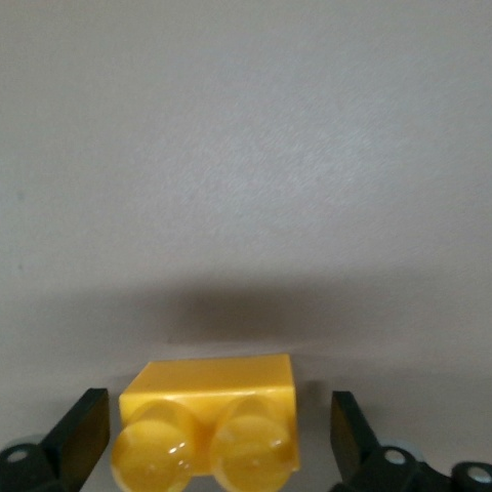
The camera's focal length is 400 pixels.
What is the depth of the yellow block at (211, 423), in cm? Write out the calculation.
Real size ≈ 5.9 cm
Endpoints: (122, 423), (295, 423)
Apparent size = 295 − 122 = 173 px
Depth = focal length × real size ÷ apparent size = 400 × 5.9 ÷ 173 = 13.6 cm
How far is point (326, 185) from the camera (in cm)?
15.8
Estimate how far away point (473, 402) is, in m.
0.159
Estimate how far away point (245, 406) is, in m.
0.129
